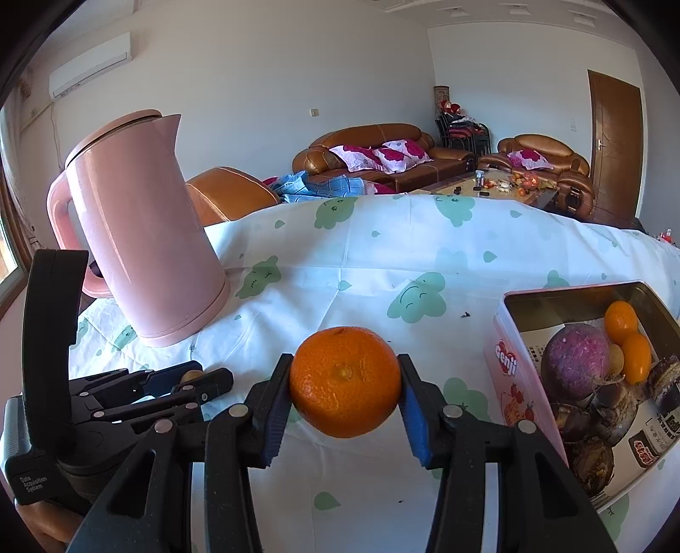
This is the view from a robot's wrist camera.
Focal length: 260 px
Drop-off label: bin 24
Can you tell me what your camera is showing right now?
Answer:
My gripper is holding an orange citrus fruit above a table with a white and green patterned cloth, with a pink kettle on the left, an open tin of produce on the right, and a living room with brown sofas behind.
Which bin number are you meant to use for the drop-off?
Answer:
The drop-off is bin 24.
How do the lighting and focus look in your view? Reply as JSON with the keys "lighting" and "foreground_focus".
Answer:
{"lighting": "bright daylight", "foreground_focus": "sharp"}
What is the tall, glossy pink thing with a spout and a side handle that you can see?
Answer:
A kettle
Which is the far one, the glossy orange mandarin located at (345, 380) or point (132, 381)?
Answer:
point (132, 381)
